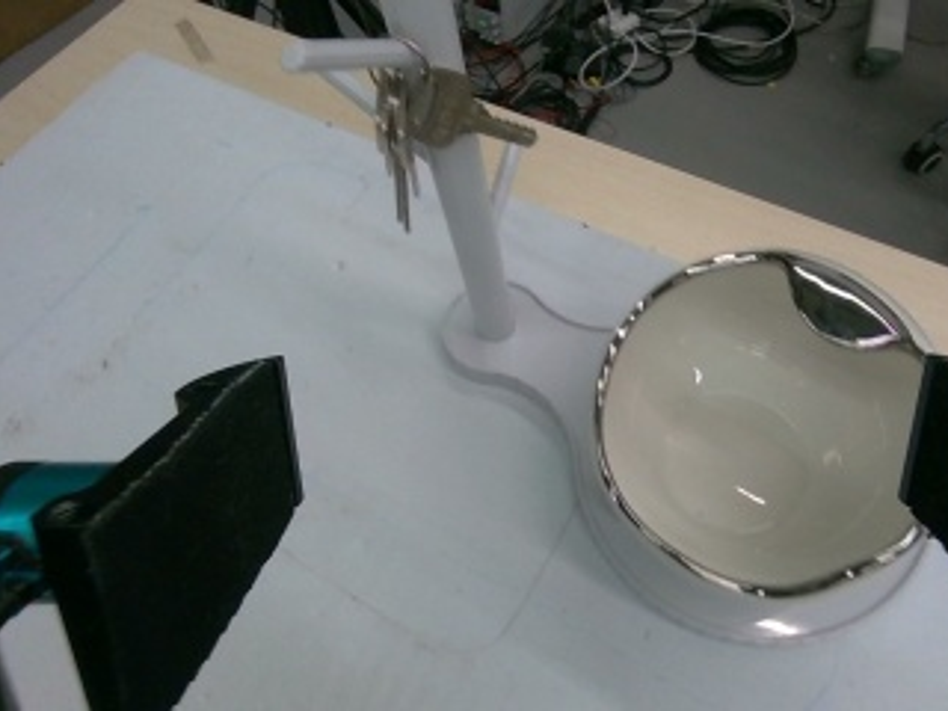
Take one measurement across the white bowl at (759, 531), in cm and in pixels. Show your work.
Real size ≈ 16.0 cm
Edge pixels: (751, 638), (758, 253)
Size in pixels = sqrt((758 - 751)^2 + (638 - 253)^2) = 385 px
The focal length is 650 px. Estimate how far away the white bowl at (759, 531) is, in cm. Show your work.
Depth = focal length * real size / size in pixels = 650 * 16.0 / 385 = 27.0 cm
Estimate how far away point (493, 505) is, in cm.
31.3
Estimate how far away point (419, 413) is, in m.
0.338
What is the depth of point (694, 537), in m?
0.274
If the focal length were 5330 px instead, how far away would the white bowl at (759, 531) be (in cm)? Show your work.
Depth = focal length * real size / size in pixels = 5330 * 16.0 / 385 = 221.5 cm
